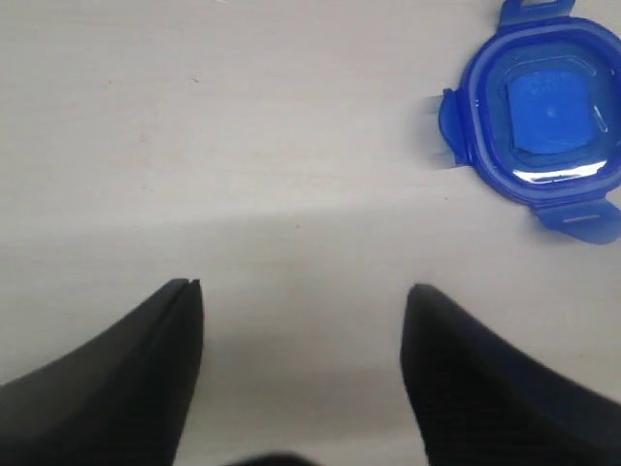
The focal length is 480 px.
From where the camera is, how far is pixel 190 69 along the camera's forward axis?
212 millimetres

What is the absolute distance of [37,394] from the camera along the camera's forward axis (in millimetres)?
65

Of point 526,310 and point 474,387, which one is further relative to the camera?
point 526,310

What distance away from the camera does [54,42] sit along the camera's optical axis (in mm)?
210

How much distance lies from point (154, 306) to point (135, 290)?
0.391ft

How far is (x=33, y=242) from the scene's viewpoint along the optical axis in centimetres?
20.7

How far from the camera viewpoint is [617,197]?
0.729 ft

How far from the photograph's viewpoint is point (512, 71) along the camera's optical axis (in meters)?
0.221

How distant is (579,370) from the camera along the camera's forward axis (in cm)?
21.7

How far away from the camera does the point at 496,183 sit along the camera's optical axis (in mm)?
215

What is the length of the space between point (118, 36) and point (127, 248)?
0.306ft

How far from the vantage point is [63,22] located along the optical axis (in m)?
0.212

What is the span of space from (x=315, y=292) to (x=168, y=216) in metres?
0.073

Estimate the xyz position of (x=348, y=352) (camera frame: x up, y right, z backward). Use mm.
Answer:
(-62, 18, -211)

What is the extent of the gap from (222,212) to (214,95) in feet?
0.170

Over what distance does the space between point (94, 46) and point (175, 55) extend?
0.116ft

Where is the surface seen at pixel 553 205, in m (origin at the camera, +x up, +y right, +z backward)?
(0.003, 0.111, -0.218)

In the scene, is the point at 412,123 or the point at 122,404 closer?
the point at 122,404

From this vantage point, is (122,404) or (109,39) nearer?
(122,404)

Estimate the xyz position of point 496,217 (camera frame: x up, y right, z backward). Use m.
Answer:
(-0.003, 0.086, -0.219)

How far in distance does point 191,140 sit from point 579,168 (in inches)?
6.89
